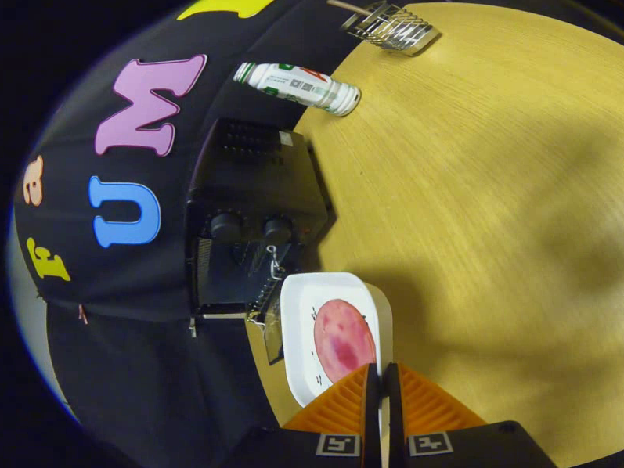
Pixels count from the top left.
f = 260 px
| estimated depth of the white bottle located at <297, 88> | 303 mm |
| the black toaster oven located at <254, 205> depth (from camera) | 292 mm |
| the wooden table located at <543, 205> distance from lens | 120 mm |
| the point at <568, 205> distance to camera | 103 mm |
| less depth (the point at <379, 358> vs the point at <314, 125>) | the point at <379, 358> |
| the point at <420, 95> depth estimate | 228 mm |
